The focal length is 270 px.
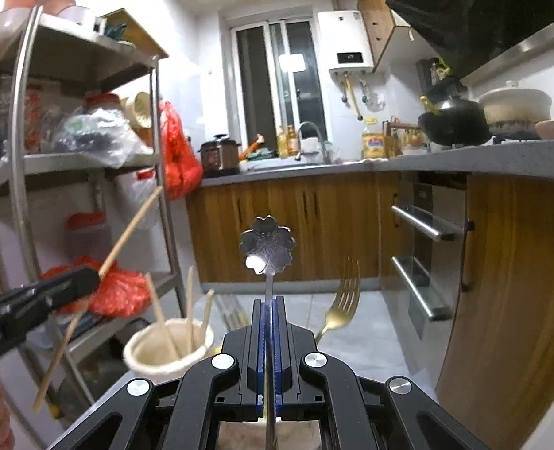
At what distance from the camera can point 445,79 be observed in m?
1.15

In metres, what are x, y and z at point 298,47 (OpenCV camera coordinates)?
(0.198, -1.566, 2.026)

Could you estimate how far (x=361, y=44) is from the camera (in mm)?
1656

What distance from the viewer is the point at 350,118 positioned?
1951 millimetres

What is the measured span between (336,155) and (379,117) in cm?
47.5

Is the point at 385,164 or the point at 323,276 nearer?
the point at 385,164

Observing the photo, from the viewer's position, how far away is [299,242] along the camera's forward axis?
1643 millimetres

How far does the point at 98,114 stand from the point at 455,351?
3.406ft

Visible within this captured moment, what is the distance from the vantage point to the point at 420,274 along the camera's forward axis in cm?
79.5

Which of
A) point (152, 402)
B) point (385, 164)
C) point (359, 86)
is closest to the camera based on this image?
point (152, 402)

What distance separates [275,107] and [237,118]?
13.44 inches

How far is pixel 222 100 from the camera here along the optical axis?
197.1 cm

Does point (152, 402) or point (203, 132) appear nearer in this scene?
point (152, 402)

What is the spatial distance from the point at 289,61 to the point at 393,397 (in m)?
2.49

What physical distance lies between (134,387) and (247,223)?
1.62 m

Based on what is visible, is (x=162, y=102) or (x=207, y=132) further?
(x=207, y=132)

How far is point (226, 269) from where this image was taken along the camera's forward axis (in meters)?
1.77

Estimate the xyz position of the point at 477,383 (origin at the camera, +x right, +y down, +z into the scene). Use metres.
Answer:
(0.388, 0.293, 0.348)

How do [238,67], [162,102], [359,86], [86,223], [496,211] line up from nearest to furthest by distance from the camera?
[496,211] < [86,223] < [162,102] < [359,86] < [238,67]

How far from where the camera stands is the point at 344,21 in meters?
1.63

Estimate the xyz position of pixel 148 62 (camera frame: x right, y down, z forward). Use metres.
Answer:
(-0.443, -0.581, 0.757)

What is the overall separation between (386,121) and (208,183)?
128.5 cm

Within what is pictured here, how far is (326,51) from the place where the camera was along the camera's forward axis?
1721mm
